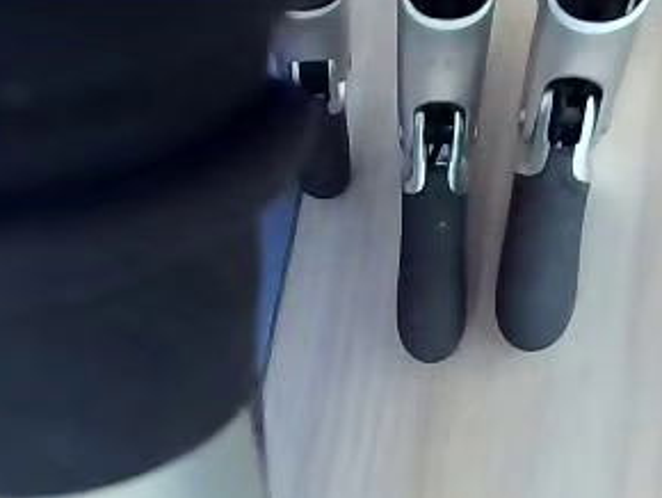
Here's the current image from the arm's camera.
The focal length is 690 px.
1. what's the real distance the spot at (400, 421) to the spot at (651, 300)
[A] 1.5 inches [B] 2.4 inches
B
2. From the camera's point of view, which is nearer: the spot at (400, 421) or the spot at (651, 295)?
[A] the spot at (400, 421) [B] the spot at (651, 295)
B
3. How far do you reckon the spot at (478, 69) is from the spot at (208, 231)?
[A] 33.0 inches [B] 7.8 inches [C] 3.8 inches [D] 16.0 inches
C
